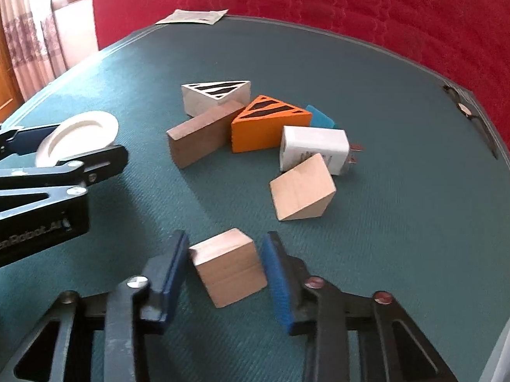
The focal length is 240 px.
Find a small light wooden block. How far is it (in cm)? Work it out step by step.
Pixel: (228, 268)
Opposite edges: (200, 279), (258, 254)
Size in pixels = sqrt((258 - 200)**2 + (279 - 254)**2) = 63 px
True size ~ 3.0 cm
Distance from the camera = focal length * true size / size in pixels = 240 * 3.0 / 63 = 11.4 cm
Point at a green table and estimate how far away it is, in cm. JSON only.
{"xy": [379, 260], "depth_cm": 11.7}
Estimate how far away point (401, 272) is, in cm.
11.0
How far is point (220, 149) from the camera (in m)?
0.181
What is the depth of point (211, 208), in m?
0.147
